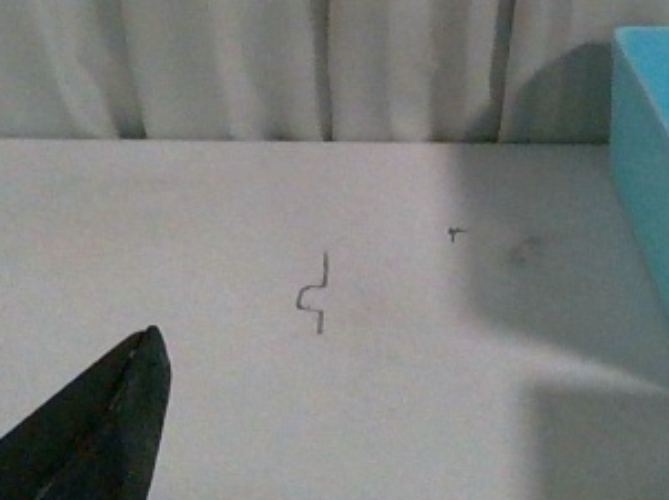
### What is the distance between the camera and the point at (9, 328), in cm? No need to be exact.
About 50 centimeters.

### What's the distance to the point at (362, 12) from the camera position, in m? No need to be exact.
About 0.56 meters.

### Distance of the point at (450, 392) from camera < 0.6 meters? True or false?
True.

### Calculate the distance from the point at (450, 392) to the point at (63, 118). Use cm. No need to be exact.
About 36 centimeters.

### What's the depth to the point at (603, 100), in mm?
About 595 millimeters.

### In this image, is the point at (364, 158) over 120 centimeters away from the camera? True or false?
False.

